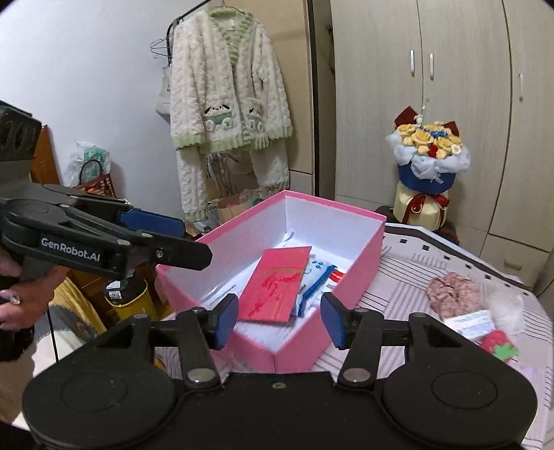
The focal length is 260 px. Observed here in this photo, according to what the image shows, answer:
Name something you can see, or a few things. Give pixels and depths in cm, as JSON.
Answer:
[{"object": "pink scrunchie", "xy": [455, 293], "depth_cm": 33.1}, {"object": "pink box", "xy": [349, 288], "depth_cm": 31.3}, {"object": "hanging fluffy cardigan", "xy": [229, 91], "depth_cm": 96.3}, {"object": "flower bouquet", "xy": [428, 150], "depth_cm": 63.4}, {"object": "red envelope", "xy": [275, 290], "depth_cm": 38.3}, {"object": "small flat packet", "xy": [472, 325], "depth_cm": 28.0}]

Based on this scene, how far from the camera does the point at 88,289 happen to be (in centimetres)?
99.9

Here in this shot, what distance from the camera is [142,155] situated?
1387mm

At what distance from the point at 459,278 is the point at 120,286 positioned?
1.176 meters

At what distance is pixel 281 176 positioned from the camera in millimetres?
1369

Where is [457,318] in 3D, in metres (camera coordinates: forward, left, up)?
(0.298, -0.263, -0.131)

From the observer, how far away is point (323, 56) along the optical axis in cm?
109.7

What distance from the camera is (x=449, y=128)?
0.663 m

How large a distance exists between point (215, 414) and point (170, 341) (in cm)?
4.9

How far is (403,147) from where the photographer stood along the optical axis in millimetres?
671

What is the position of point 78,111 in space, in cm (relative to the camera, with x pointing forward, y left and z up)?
(100.3, 104.9, 62.3)

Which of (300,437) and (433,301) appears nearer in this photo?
(300,437)

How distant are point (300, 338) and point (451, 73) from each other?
986mm

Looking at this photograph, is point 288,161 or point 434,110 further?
point 288,161

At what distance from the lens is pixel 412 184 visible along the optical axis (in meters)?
0.723

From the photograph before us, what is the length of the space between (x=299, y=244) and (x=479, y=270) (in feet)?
1.312

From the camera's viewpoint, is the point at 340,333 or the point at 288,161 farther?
the point at 288,161

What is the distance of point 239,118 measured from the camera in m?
1.031
